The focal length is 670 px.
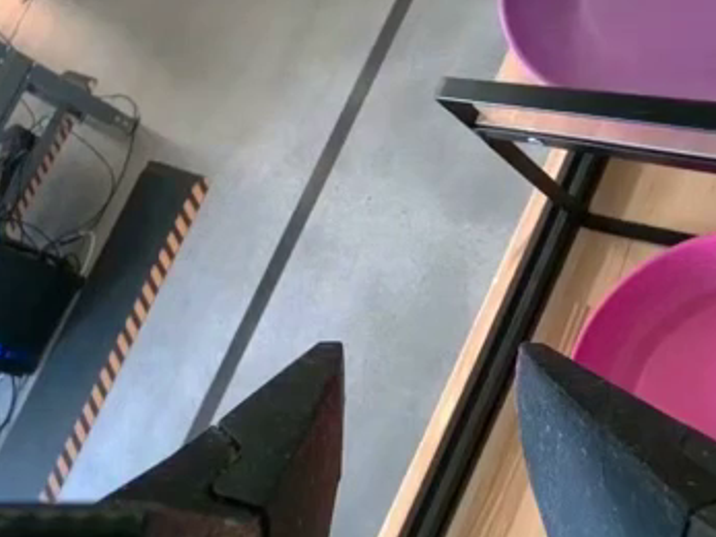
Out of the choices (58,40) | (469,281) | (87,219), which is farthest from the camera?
(58,40)

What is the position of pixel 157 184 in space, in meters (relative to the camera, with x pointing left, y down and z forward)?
(0.781, -0.328, 2.633)

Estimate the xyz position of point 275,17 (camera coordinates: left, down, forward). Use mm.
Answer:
(315, -962, 2552)

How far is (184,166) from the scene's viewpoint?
101.39 inches

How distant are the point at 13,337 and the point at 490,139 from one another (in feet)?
8.927

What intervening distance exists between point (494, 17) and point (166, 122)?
60.31 inches

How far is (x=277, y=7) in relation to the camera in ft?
8.420

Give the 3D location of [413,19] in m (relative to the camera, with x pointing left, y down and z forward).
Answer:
(-0.173, -0.765, 2.037)

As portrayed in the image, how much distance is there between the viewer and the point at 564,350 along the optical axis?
16.44 inches

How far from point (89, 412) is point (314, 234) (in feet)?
3.570

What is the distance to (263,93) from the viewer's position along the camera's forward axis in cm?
241.1

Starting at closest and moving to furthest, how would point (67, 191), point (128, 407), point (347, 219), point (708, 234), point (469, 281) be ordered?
point (708, 234)
point (469, 281)
point (347, 219)
point (128, 407)
point (67, 191)

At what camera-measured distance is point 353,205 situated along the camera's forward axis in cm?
190.2

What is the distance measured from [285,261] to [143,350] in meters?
0.667

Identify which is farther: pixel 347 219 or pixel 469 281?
pixel 347 219

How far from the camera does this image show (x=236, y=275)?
83.81 inches

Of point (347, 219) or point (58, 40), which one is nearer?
point (347, 219)

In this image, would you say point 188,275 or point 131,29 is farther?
point 131,29

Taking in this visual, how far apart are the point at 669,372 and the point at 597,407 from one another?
327 millimetres

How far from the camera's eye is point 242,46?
263.1 cm

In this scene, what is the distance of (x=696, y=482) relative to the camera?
0.063 metres

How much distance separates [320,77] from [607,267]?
1938mm

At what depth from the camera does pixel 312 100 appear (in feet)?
7.260
